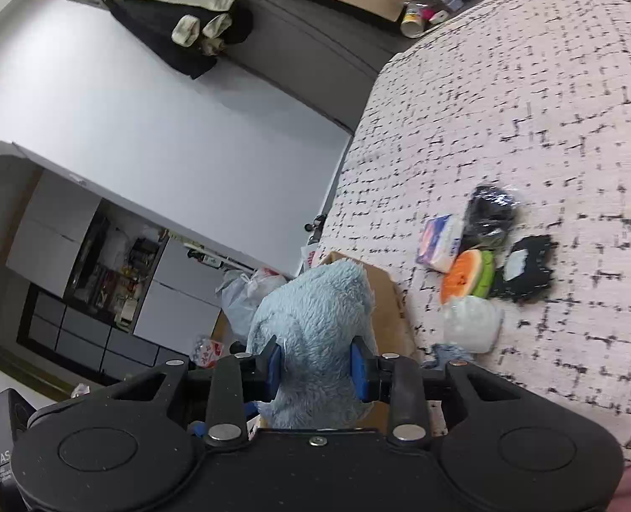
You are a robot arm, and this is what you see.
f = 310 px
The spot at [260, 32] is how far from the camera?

119.0 cm

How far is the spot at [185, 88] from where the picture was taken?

132.1 cm

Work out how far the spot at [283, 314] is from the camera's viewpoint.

14.3 cm

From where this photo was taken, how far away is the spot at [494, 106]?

30.6 cm

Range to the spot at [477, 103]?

33.4 cm

